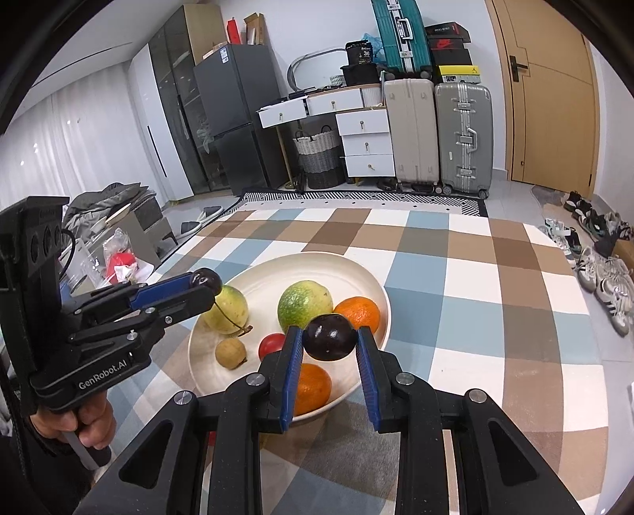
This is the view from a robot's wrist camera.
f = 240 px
### What is the depth value of the spot at (476, 147)?
About 1.07 m.

### What's the camera's distance to the spot at (204, 169)?
I'd estimate 2.26 m.

### I need to know: is the spot at (236, 86) over 3.1 m from the camera? (yes/no)
No.

### how far apart the spot at (183, 269) and the spot at (476, 147)
Looks like 1.50 m.

### Which object has the greater depth, the spot at (409, 136) or the spot at (268, 99)?
I think the spot at (268, 99).

### As seen in the photo, which lies farther from the camera: the spot at (183, 269) or the spot at (341, 119)?
It would be the spot at (341, 119).

